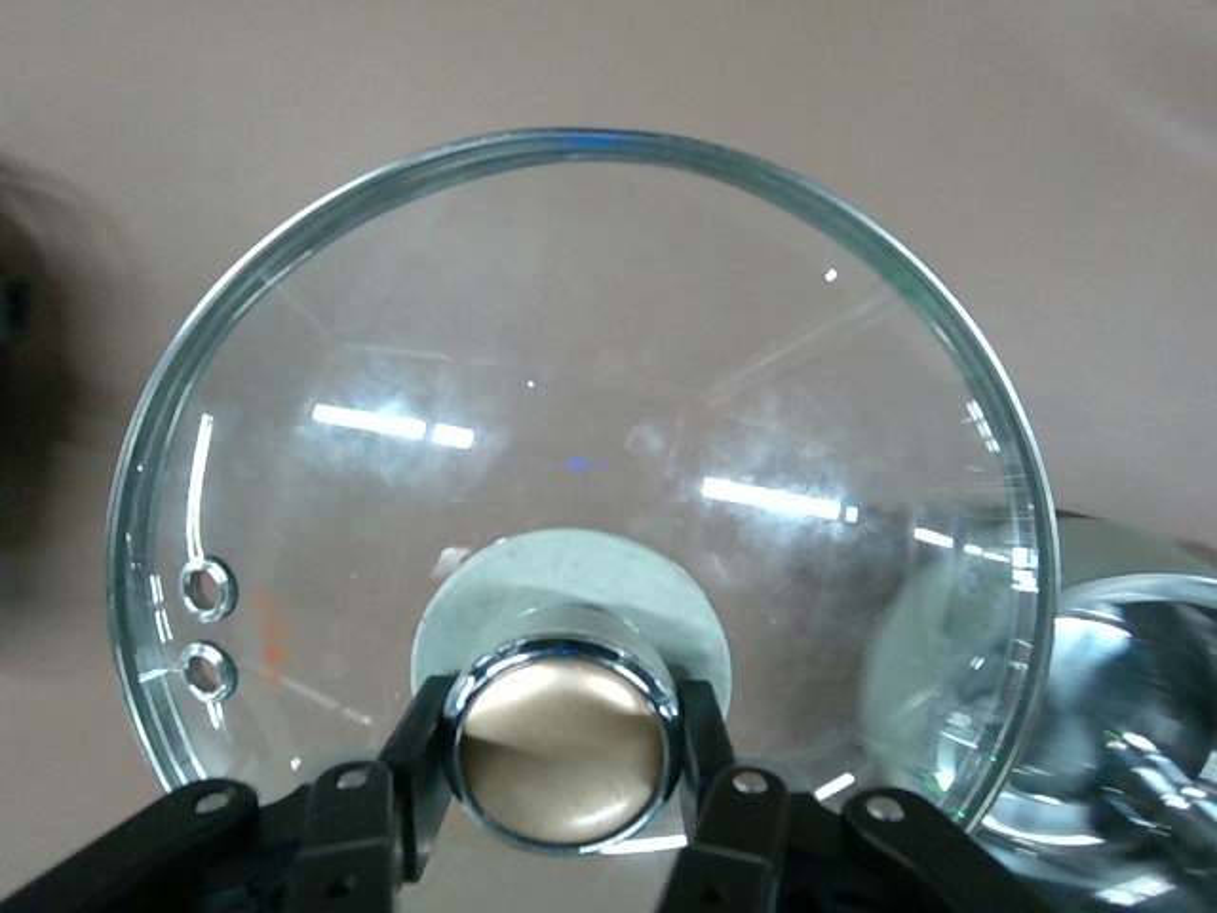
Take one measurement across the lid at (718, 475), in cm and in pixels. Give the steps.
Real span ~ 24.0 cm
Edge pixels: (125, 454), (1046, 487)
Span in the image = sqrt((1046 - 125)**2 + (487 - 454)**2) = 922 px
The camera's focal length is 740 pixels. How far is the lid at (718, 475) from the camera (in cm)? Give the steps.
Depth = focal length * real span / span in the image = 740 * 24.0 / 922 = 19.3 cm
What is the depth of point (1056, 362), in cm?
48.7
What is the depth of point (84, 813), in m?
0.624
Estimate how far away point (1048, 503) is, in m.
0.192
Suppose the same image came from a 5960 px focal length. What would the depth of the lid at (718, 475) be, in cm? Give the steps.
Depth = focal length * real span / span in the image = 5960 * 24.0 / 922 = 155.1 cm
